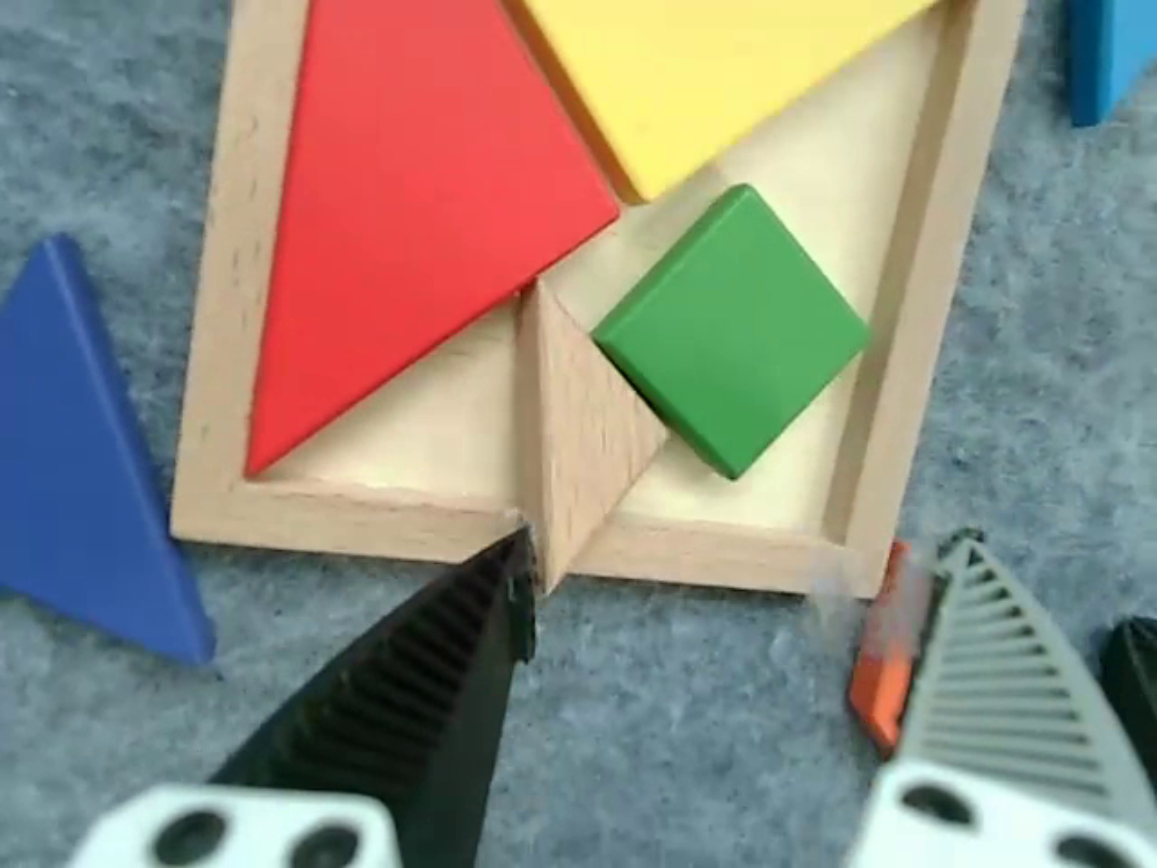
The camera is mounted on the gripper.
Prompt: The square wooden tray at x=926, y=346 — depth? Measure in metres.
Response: 0.146

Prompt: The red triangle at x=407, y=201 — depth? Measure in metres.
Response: 0.119

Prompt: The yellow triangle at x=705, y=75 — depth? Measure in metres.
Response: 0.126

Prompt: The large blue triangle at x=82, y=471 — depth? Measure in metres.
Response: 0.114

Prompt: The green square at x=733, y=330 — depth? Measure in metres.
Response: 0.134

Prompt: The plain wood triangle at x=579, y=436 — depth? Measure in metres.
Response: 0.131

